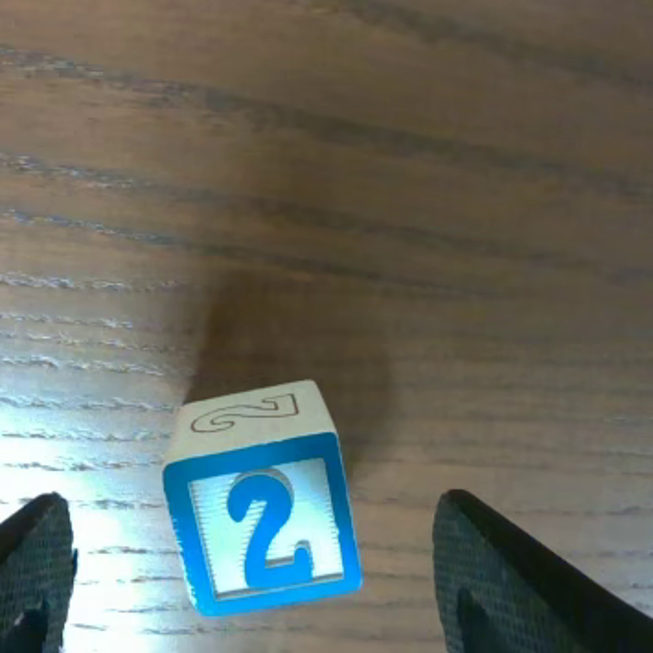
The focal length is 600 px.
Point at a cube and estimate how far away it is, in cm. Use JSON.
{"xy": [256, 486], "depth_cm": 9.7}
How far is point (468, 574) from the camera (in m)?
0.075
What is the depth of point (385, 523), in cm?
13.2
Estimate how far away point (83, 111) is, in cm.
11.7
